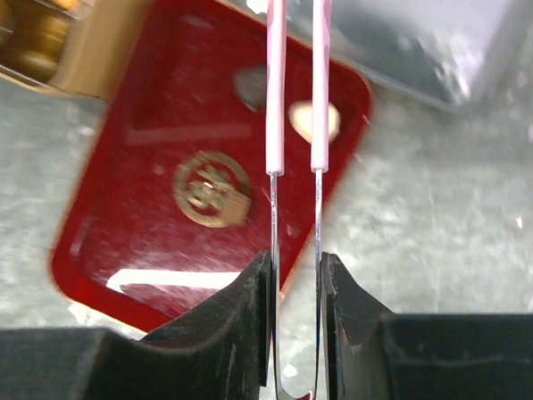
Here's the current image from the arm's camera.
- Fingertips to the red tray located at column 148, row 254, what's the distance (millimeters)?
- Distance is 193 millimeters.
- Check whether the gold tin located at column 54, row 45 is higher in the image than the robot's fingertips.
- Yes.
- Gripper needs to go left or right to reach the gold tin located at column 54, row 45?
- It's left for the gold tin located at column 54, row 45.
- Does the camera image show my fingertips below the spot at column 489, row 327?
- No.
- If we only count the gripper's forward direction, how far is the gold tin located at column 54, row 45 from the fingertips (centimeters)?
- The gold tin located at column 54, row 45: 16.2 centimeters.
